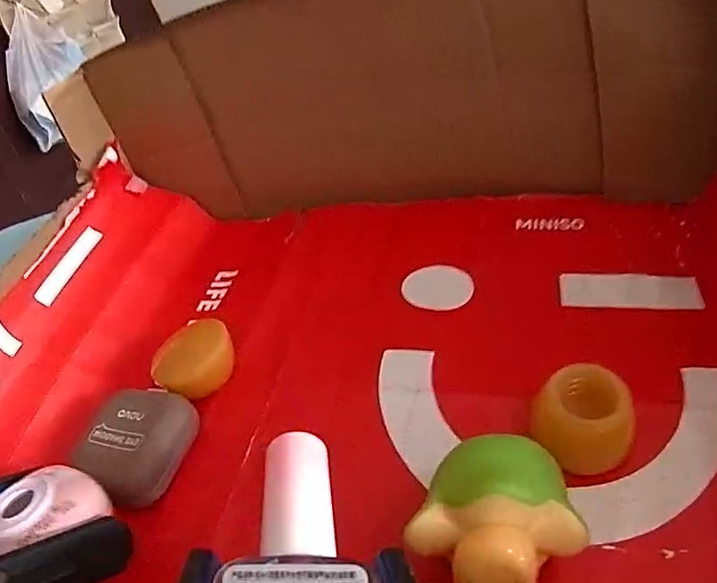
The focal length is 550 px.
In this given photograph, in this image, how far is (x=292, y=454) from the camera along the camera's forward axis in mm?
132

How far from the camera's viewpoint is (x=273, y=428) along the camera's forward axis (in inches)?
7.79

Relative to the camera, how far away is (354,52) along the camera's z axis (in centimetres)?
26.0

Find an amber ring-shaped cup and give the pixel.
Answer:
[583, 420]

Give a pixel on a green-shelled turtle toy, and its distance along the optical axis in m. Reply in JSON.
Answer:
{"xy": [497, 513], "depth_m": 0.118}

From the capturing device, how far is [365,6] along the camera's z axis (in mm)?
242

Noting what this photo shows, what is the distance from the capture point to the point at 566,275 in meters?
0.237

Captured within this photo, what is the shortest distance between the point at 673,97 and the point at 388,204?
0.562 feet

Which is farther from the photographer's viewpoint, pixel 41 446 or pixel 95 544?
pixel 41 446

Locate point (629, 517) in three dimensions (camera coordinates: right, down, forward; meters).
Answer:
(0.086, 0.063, 0.142)

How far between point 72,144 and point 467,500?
0.293m

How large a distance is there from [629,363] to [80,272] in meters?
0.279

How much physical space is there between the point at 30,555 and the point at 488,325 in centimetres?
18.6

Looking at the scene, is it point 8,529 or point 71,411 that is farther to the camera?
point 71,411

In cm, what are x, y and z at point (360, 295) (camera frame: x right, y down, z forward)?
(0.1, 0.2, 25.1)

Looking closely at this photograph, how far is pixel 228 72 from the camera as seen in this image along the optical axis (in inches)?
11.03

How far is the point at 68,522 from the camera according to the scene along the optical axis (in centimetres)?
13.2

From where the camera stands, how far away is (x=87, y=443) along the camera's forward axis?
0.191 meters

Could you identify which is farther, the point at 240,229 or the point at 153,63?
the point at 240,229
